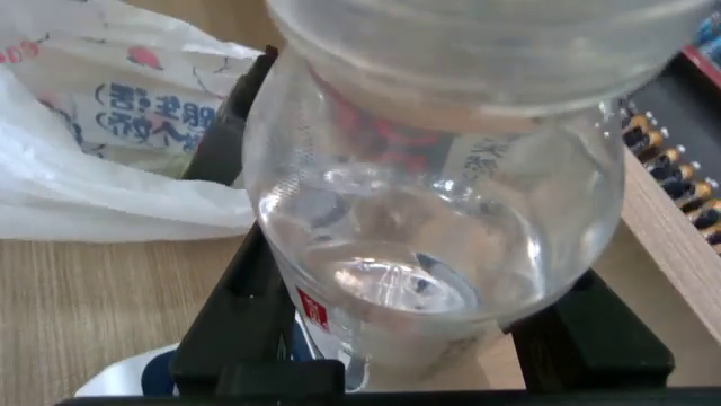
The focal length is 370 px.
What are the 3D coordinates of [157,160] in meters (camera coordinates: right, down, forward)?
(-0.176, -0.036, 0.315)

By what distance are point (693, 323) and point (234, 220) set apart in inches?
11.02

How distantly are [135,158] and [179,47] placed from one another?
128mm

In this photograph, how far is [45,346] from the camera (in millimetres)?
202

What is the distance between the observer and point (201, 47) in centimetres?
37.1

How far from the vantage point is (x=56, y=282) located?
0.728 ft

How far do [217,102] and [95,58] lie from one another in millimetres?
108

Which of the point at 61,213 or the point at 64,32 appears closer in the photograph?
the point at 61,213

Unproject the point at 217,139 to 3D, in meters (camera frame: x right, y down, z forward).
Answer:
(-0.104, -0.046, 0.266)

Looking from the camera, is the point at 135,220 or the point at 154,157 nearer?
the point at 135,220

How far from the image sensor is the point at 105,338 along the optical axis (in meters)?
0.222

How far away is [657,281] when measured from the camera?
0.220 meters

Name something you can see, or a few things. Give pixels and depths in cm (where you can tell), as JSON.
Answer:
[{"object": "clear water bottle", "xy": [439, 203]}, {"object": "shopping bag", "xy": [113, 147], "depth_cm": 29.4}]

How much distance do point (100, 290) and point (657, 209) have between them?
0.340 meters

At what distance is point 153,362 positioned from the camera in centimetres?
18.1

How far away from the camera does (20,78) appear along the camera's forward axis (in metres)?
0.268

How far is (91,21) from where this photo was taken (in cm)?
29.7
